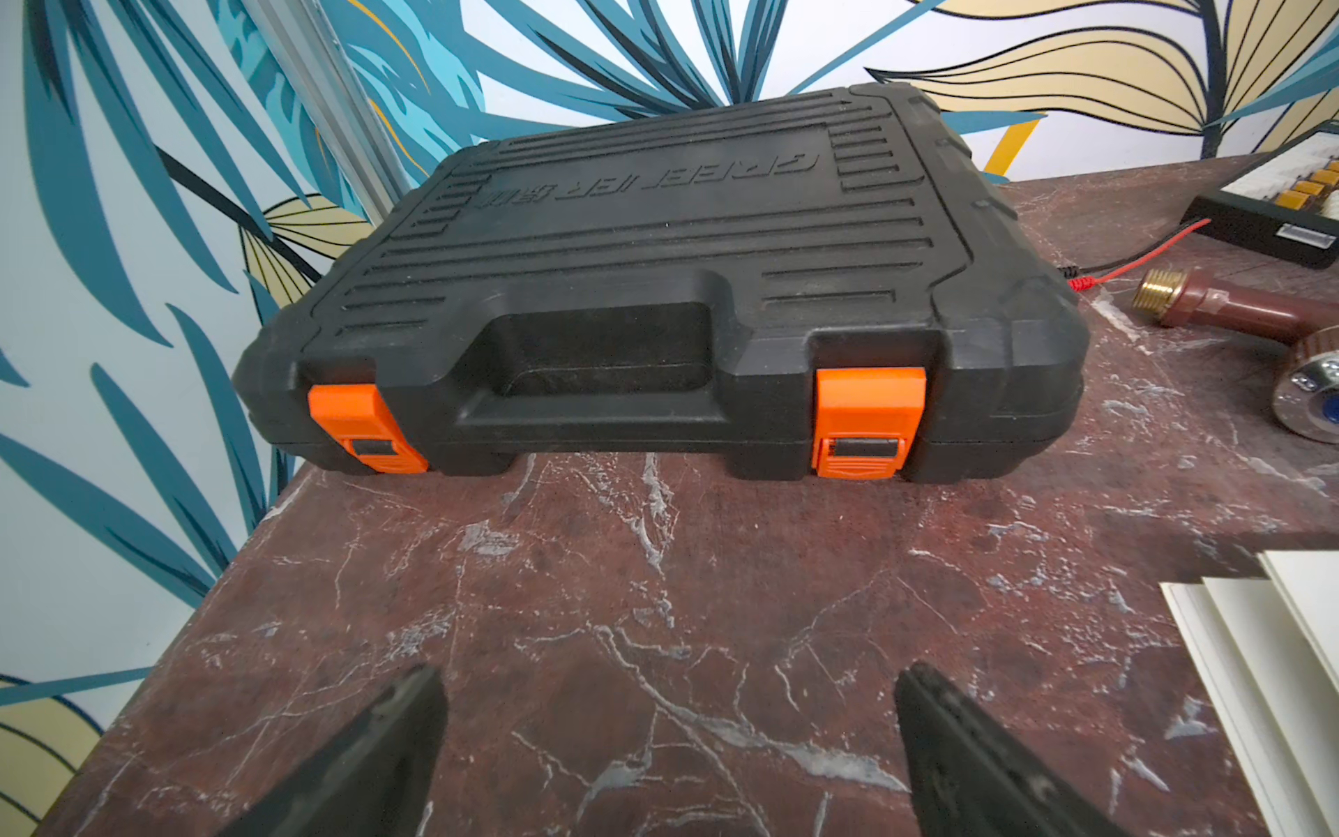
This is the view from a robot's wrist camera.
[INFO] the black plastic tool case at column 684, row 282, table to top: 3.1 in
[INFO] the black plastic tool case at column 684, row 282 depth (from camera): 8.0 in
